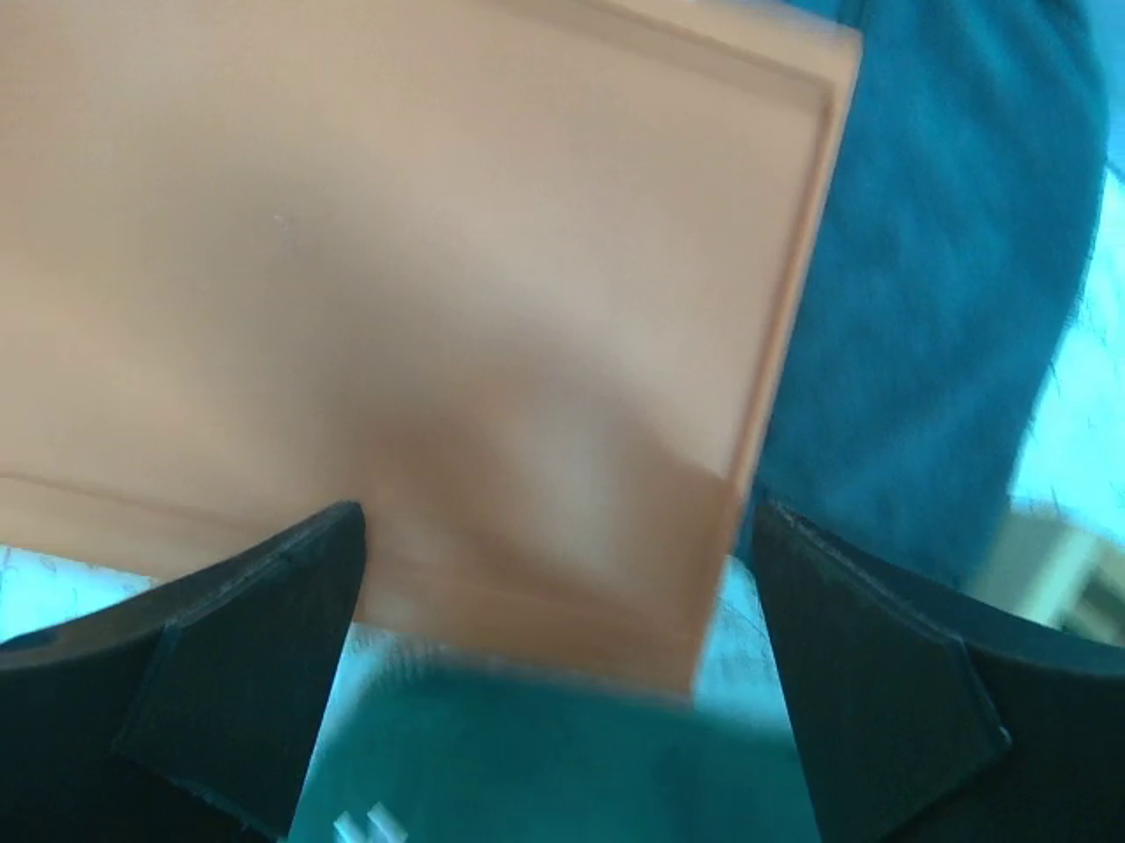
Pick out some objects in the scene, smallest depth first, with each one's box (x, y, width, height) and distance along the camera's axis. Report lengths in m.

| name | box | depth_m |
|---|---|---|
| beige plastic object | [0, 0, 858, 690] | 0.156 |
| green cloth | [290, 667, 529, 176] | 0.243 |
| blue cloth | [756, 0, 351, 585] | 0.312 |

